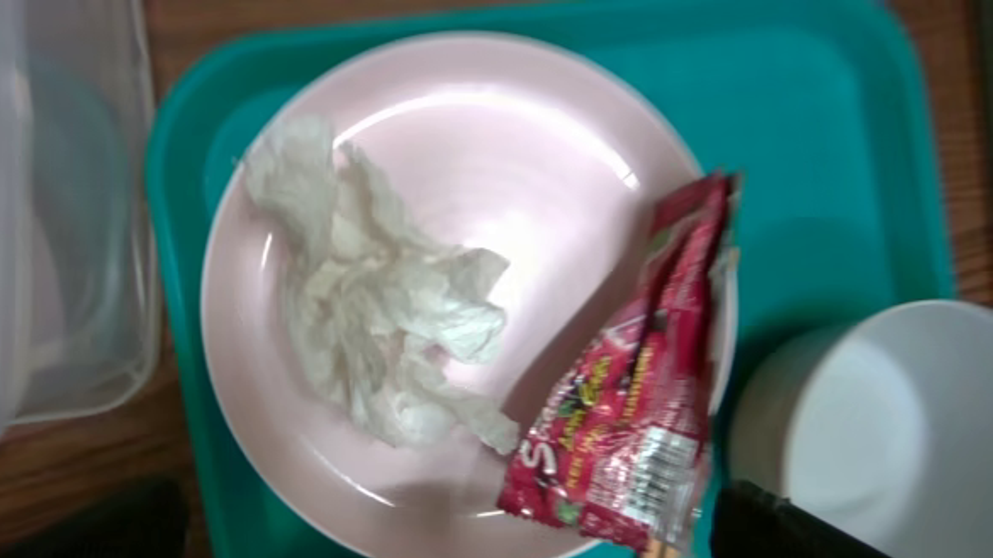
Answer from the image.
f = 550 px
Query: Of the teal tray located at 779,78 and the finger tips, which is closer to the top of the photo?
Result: the teal tray located at 779,78
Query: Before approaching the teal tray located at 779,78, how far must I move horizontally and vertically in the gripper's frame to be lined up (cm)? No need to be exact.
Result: right 13 centimeters / up 6 centimeters
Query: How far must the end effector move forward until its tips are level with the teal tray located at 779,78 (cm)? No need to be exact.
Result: 17 centimeters
